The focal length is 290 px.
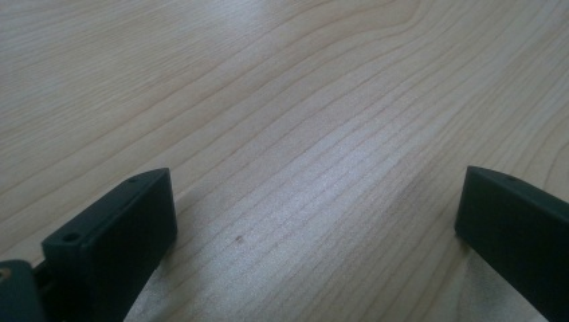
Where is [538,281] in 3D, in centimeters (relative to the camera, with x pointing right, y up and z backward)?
(5.5, -2.6, -6.3)

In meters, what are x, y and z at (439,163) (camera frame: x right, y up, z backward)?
(0.057, -0.001, -0.107)

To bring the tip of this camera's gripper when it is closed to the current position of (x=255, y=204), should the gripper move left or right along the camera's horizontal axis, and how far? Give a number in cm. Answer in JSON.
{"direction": "left", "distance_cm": 2.0}

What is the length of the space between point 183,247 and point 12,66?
0.12m

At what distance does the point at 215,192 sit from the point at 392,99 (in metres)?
0.08

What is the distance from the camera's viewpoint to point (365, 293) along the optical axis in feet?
0.29

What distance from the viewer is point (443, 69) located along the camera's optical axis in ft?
0.42

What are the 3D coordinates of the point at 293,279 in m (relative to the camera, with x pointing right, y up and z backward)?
(0.003, -0.037, -0.089)

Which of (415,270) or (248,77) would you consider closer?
(415,270)

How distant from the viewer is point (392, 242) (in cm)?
9.4

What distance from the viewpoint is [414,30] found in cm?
13.8

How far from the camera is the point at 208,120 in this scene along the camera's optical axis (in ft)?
0.38

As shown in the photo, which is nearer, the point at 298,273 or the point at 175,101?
the point at 298,273

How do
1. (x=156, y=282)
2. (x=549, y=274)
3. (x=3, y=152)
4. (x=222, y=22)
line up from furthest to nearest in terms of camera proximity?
(x=222, y=22)
(x=3, y=152)
(x=156, y=282)
(x=549, y=274)

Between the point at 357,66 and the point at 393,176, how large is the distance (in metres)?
0.05

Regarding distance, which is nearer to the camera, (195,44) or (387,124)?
(387,124)

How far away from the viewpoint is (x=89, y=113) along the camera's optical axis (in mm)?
118

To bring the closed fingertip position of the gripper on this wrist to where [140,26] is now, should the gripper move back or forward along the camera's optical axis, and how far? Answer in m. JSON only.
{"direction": "forward", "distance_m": 0.027}

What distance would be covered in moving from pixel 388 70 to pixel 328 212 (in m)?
0.07

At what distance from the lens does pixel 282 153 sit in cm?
10.9

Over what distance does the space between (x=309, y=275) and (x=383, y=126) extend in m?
0.06

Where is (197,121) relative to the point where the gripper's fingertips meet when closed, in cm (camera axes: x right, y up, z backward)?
(-4.4, 2.3, -0.2)

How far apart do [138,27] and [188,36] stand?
0.085ft

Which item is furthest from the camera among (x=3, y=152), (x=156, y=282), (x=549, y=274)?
(x=3, y=152)

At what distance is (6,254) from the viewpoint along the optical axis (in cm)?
9.3

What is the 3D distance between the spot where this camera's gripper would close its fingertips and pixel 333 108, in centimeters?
3.1

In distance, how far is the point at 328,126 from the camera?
0.11 metres
